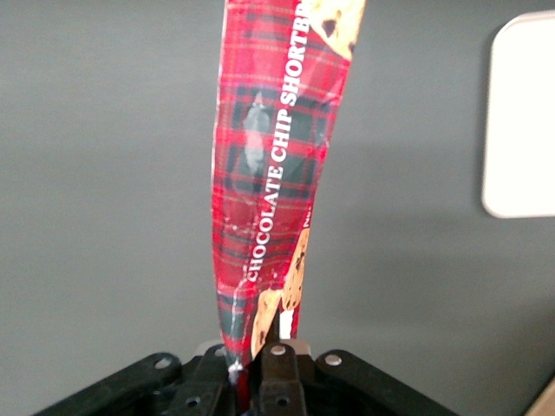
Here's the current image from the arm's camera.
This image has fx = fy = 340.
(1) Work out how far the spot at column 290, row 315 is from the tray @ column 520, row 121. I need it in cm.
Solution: 48.3 cm
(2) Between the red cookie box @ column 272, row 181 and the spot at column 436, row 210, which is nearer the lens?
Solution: The red cookie box @ column 272, row 181
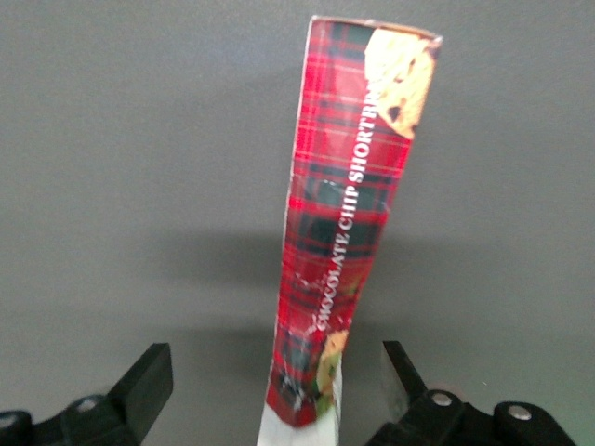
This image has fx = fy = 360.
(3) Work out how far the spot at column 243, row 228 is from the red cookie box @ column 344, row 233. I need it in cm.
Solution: 10.1 cm
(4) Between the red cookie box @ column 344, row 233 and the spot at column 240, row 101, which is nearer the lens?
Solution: The red cookie box @ column 344, row 233
